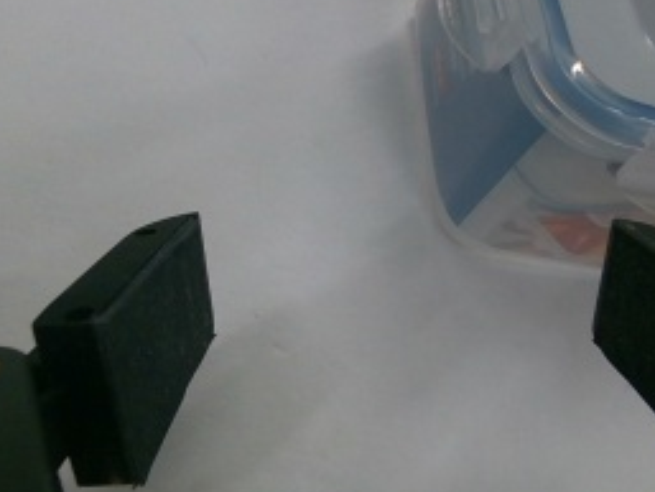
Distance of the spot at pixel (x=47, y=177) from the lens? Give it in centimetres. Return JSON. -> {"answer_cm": 14.4}
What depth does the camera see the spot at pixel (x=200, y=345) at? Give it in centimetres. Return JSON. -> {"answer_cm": 10.1}
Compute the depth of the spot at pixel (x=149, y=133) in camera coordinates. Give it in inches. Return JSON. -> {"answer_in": 6.3}
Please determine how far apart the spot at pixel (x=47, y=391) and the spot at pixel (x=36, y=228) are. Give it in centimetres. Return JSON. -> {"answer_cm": 7.6}
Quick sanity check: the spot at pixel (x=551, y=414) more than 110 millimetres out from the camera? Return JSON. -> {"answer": true}
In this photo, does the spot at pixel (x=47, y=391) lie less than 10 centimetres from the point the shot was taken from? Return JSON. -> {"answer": true}
